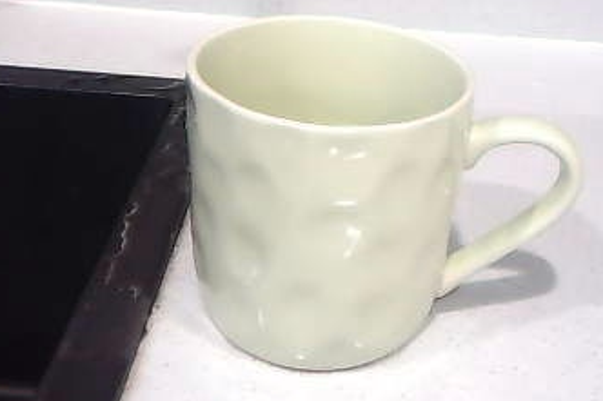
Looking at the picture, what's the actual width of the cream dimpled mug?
~124 mm.
